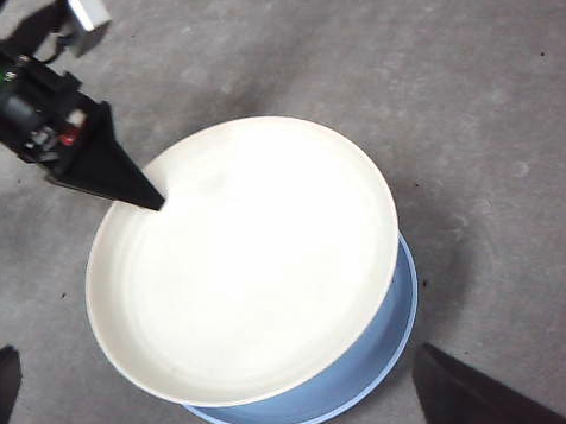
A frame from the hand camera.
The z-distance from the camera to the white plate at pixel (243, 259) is 35.9 centimetres.
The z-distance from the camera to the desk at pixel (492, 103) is 43.7 centimetres.
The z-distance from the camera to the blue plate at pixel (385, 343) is 34.1 centimetres.
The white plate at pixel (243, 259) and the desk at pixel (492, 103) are 25.2 centimetres apart.
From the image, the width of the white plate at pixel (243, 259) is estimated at 19.7 centimetres.
